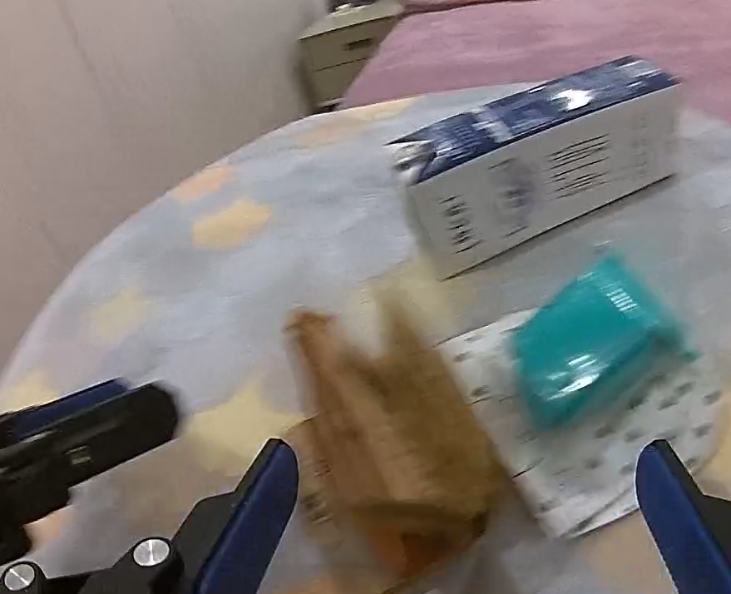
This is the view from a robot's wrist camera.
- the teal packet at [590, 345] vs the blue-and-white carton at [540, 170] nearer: teal packet
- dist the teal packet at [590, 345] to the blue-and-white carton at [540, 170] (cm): 8.4
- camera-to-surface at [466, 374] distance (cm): 18.8
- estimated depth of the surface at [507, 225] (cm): 20.7
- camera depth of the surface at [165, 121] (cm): 134.9
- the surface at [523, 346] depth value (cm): 15.6
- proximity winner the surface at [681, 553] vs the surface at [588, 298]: surface at [681, 553]
